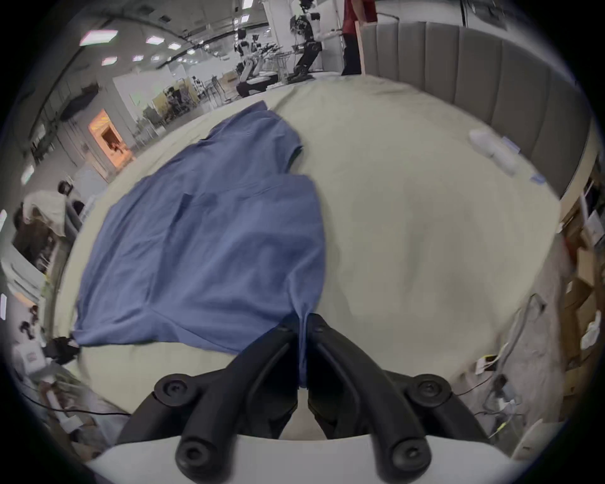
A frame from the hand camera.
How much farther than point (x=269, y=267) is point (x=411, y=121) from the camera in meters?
0.129
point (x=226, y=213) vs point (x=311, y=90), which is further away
point (x=311, y=90)
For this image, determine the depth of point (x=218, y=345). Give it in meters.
0.121
